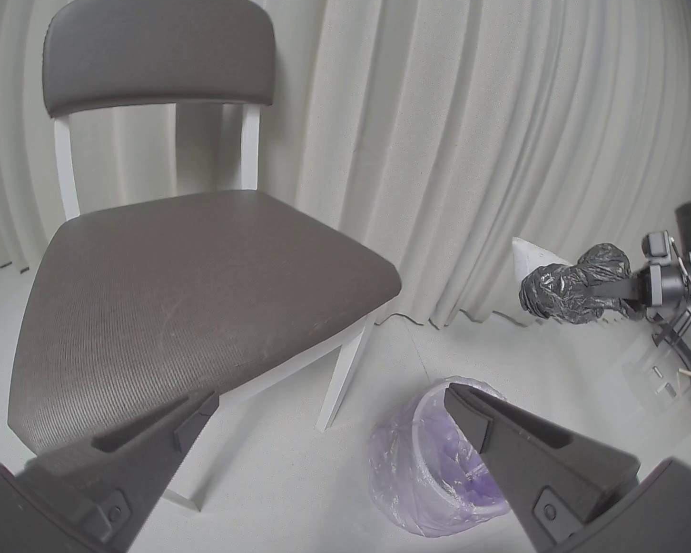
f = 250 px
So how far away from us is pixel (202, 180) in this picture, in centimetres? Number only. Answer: 53.2
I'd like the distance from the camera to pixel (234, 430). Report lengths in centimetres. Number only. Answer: 44.5
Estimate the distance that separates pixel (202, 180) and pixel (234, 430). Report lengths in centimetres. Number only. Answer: 59.8
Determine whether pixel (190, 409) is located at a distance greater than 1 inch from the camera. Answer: yes
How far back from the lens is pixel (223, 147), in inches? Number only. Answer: 20.2
